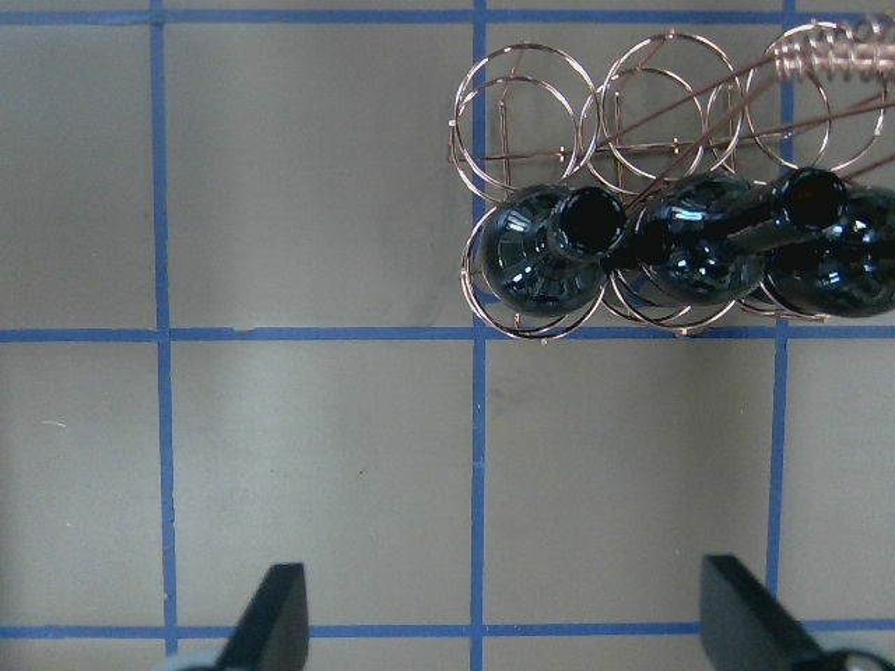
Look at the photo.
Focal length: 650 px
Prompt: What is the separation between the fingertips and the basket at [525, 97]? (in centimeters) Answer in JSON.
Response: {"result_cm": 41.1}

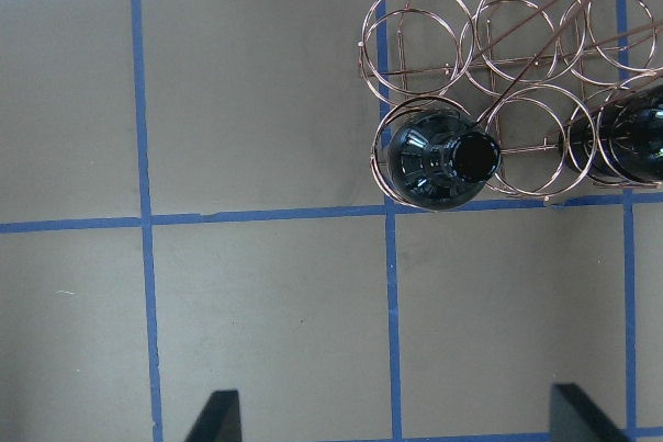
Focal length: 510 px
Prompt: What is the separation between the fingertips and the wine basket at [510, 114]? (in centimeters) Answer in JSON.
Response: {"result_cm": 40.2}

